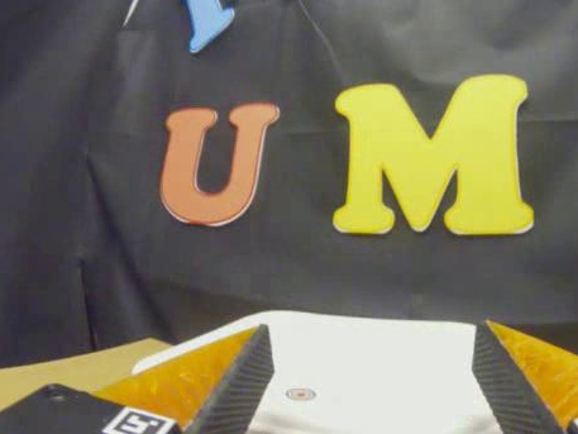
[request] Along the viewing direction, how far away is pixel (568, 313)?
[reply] Around 50.1 centimetres.
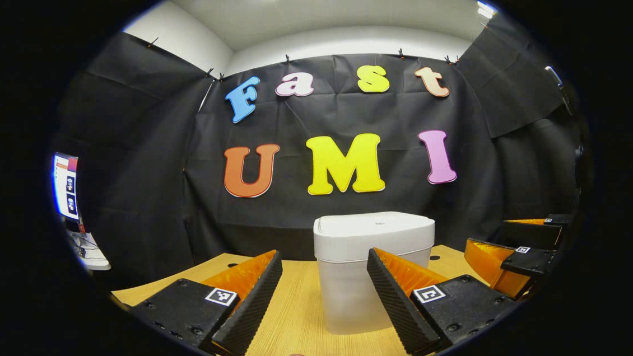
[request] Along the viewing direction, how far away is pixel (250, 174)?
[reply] Around 83.3 centimetres.
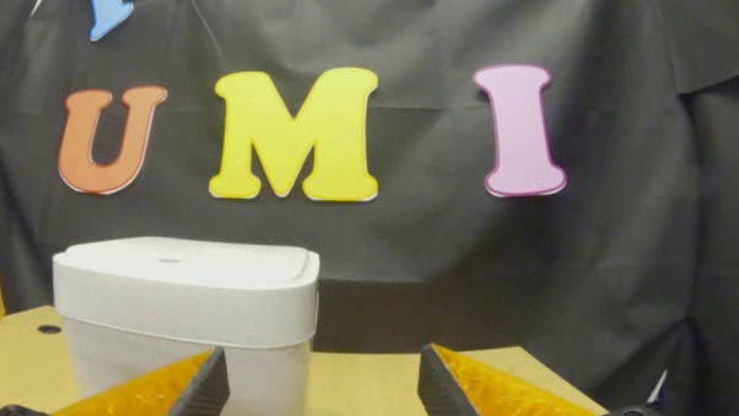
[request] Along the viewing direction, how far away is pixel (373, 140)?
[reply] Around 56.9 centimetres.
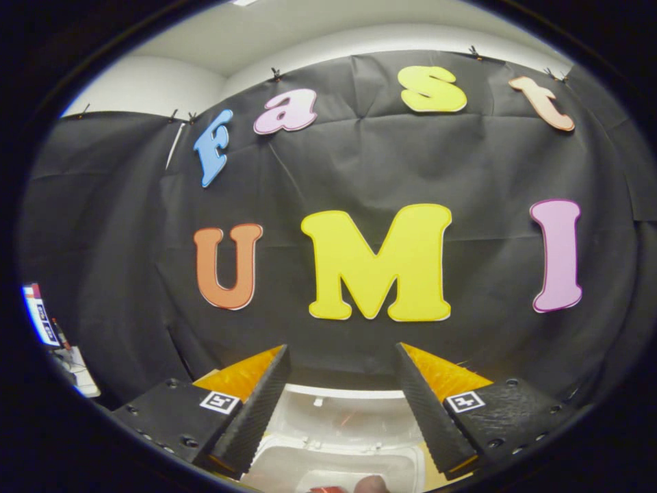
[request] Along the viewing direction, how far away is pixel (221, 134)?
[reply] Around 68.2 centimetres.
